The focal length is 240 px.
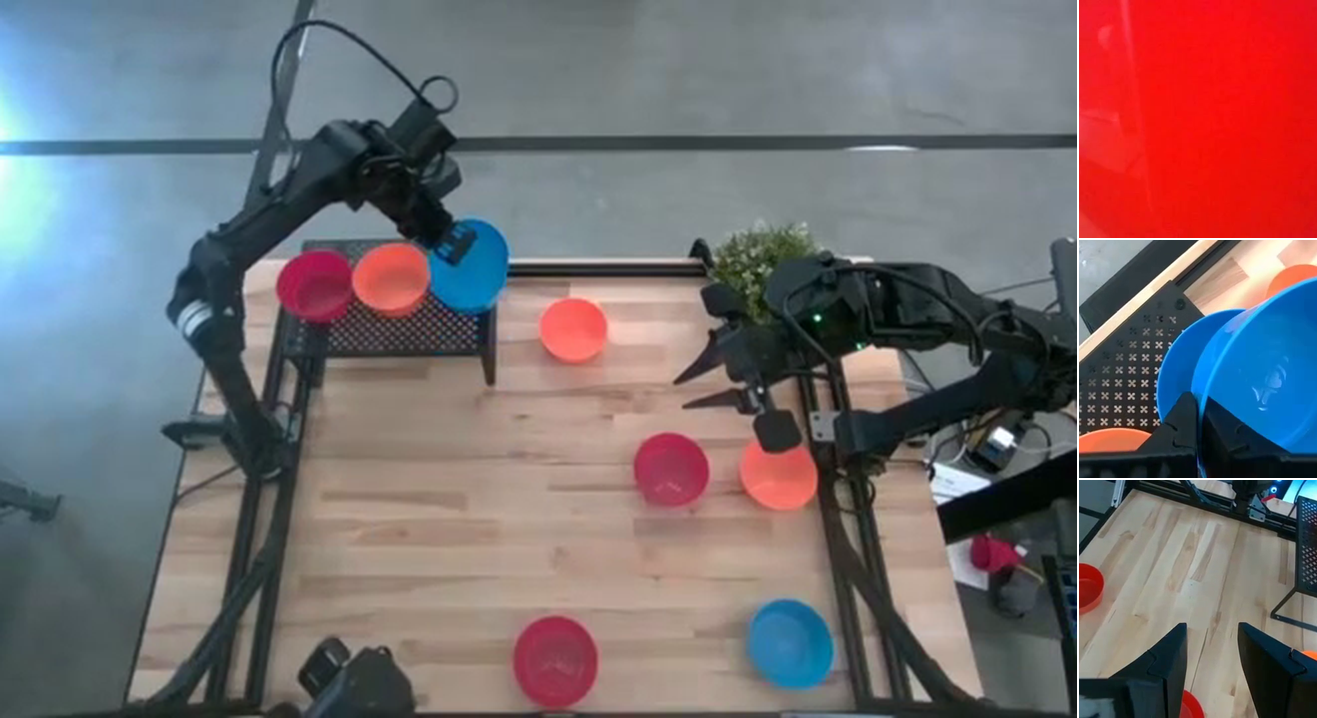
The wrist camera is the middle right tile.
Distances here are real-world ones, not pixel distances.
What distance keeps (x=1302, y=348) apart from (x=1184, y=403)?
3.62 inches

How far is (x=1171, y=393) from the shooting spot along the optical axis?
16.0 cm

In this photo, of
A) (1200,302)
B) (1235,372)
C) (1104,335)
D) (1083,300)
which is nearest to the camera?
(1235,372)

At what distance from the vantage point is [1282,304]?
12.9 cm

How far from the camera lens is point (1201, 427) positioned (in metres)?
0.087

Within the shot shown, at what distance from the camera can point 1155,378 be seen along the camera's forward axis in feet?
0.674

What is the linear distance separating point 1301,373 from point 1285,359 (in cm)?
1.6

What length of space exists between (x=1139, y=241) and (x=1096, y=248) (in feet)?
0.708

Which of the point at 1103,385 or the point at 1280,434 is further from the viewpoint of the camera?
the point at 1103,385

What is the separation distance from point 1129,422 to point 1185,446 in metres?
0.154

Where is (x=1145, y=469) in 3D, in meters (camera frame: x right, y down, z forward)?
(-0.008, 0.017, 0.035)

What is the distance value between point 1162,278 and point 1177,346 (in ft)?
0.685

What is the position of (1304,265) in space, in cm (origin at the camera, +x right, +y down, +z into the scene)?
(14.2, -12.6, 33.1)

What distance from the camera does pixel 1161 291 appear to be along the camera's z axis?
0.208 metres

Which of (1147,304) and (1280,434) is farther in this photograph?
(1147,304)

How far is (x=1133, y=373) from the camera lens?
202mm

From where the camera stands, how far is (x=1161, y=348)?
207 mm

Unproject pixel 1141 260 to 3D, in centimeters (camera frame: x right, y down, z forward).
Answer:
(-16.5, -28.4, 67.1)

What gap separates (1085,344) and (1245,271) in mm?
260

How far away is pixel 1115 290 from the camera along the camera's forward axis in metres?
0.659

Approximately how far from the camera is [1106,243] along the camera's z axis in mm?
1143

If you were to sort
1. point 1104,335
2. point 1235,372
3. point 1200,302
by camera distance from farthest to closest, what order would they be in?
point 1200,302 → point 1104,335 → point 1235,372

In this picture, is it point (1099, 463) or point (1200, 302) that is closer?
point (1099, 463)
